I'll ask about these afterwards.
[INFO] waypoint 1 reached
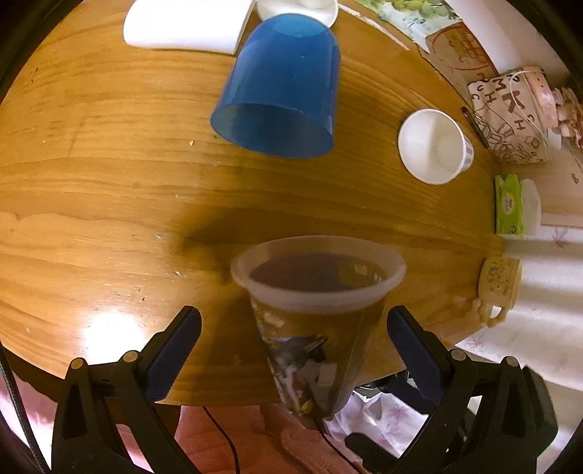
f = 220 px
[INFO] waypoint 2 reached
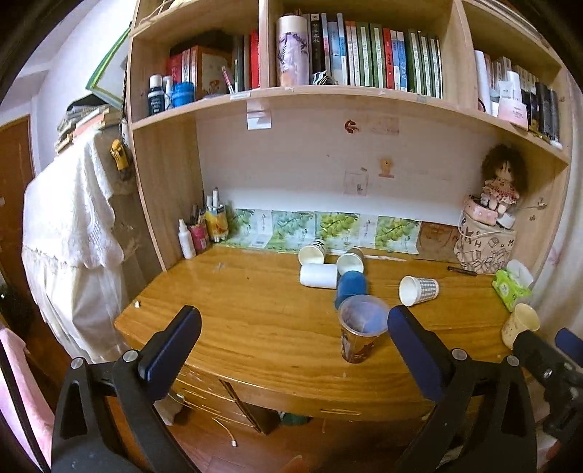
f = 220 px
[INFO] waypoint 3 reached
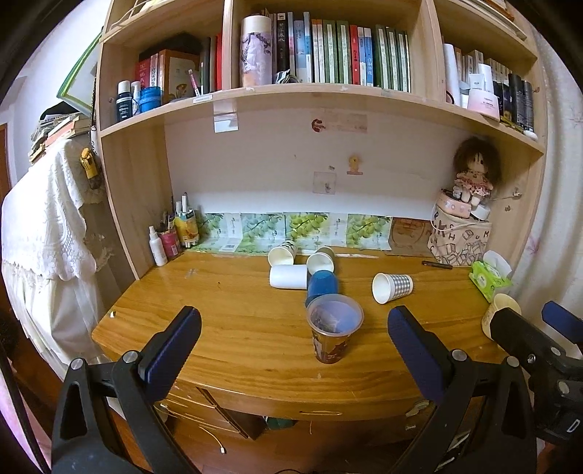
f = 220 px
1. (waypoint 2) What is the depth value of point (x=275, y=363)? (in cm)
~37.3 centimetres
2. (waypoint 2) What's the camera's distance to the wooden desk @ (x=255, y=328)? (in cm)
~45.5 centimetres
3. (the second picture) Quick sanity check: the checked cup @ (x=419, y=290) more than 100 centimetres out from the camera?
No
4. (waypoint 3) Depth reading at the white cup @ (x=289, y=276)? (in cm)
~53.6 centimetres
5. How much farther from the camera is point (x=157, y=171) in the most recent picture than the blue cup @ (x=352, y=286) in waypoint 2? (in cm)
16.3 centimetres
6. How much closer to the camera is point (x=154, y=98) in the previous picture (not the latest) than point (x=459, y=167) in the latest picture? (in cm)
14.3 centimetres
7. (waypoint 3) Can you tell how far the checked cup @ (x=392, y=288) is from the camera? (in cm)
~46.3 centimetres
